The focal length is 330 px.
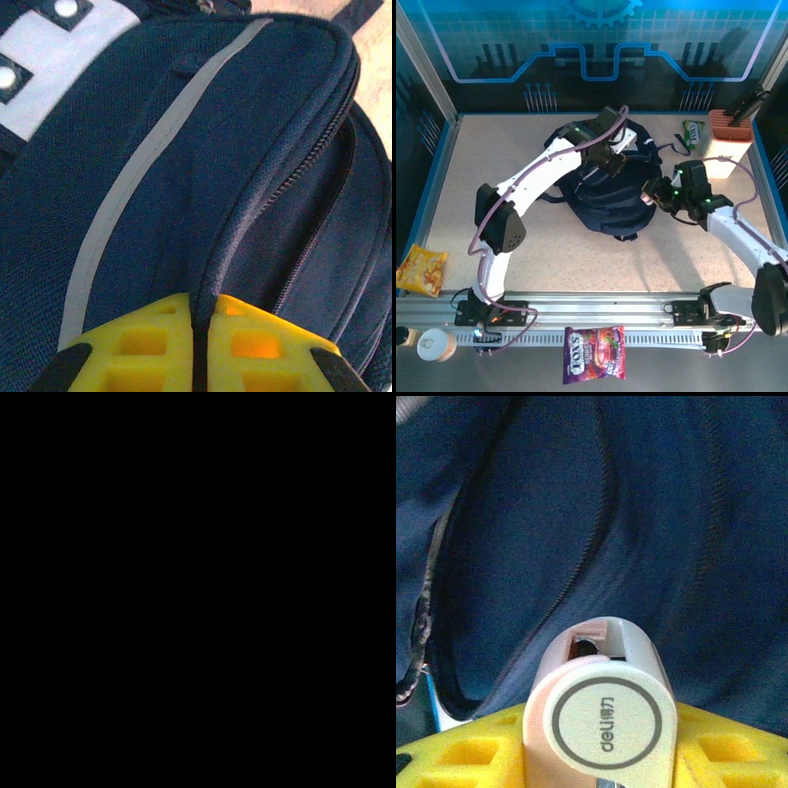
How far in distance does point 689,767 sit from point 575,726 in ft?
0.073

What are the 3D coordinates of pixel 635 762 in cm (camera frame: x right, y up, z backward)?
(0.9, -3.4, -6.6)

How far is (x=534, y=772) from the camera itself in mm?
71

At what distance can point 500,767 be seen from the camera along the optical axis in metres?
0.059

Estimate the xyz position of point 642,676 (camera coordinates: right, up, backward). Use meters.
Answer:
(0.010, -0.016, -0.063)

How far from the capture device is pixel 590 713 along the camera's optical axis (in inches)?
2.52

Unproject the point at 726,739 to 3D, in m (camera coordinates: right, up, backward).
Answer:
(0.029, -0.032, -0.070)

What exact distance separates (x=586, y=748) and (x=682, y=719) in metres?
0.025

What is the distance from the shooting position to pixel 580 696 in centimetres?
6.3

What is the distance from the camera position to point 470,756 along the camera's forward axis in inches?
2.81

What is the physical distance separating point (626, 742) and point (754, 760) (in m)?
0.025

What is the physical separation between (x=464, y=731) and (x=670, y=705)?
45mm

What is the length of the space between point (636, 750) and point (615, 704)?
0.011 metres

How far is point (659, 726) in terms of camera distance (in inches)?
2.53

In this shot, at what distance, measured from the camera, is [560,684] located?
0.063 m

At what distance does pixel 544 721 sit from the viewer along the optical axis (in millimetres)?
65

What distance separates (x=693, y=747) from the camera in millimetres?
65
